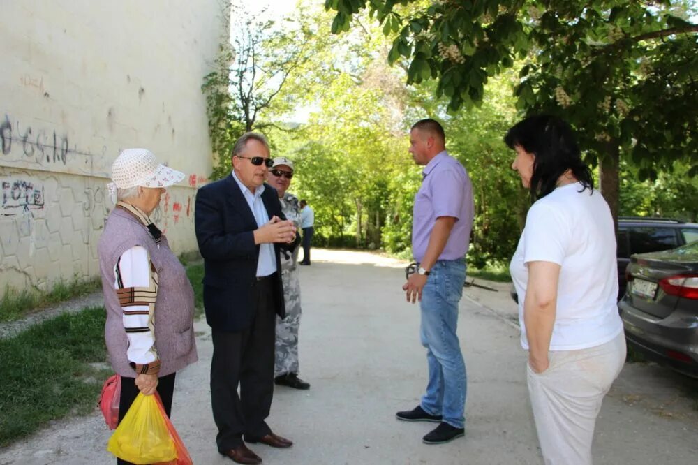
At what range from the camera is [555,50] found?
21.1ft

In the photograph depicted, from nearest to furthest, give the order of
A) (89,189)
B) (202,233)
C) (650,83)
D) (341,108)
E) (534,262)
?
(534,262), (202,233), (650,83), (89,189), (341,108)

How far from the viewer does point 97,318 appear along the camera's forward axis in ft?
23.0

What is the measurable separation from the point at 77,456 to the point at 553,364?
10.1 feet

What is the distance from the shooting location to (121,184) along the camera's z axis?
294 cm

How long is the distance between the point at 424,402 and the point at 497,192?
14701 mm

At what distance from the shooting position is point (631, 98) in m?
6.60

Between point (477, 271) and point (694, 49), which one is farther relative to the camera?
point (477, 271)

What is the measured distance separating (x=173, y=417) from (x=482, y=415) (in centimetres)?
240

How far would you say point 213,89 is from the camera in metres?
17.6

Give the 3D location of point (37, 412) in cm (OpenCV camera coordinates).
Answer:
(-221, 128, 443)

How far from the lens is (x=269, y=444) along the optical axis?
13.8 ft

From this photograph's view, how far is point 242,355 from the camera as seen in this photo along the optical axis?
410 cm

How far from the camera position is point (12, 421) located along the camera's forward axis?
4.19 m

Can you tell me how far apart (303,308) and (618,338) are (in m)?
7.63

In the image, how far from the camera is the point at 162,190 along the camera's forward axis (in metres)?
3.08

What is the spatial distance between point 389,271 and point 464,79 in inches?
468

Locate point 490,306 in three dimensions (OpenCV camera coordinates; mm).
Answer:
(2445, 1286, 10773)

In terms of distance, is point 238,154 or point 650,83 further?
point 650,83

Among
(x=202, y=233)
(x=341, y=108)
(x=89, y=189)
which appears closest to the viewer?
(x=202, y=233)

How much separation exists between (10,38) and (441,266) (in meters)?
6.29

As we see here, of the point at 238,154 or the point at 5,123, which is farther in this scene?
the point at 5,123

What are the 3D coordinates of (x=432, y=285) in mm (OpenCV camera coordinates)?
(577, 364, 4305)
